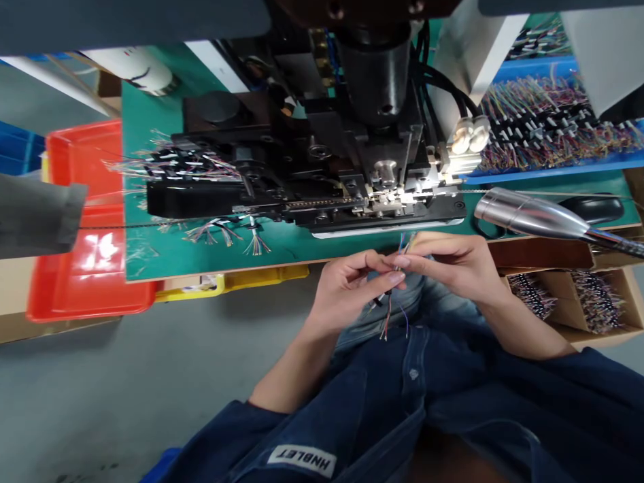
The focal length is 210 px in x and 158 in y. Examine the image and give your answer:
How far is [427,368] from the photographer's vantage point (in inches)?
10.75

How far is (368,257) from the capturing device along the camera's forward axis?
0.775 ft

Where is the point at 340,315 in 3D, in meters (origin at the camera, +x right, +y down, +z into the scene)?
(0.019, 0.100, 0.220)

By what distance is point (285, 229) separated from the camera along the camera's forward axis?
1.226 feet

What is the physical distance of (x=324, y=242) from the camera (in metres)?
0.347

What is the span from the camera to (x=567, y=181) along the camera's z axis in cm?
24.5

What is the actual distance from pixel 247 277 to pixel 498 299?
0.657 metres

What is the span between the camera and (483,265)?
17.8 cm

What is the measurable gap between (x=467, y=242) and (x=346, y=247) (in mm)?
187

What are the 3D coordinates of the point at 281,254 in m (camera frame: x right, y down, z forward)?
(-0.057, 0.026, 0.365)

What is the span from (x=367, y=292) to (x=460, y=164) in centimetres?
18.4

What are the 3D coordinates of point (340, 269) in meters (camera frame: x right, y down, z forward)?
(0.020, 0.040, 0.242)

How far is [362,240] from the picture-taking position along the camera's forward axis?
33.0cm

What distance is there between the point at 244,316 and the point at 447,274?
3.946ft

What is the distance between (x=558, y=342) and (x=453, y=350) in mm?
145

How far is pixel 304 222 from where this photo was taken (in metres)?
0.282

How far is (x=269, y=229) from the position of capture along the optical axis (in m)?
0.381
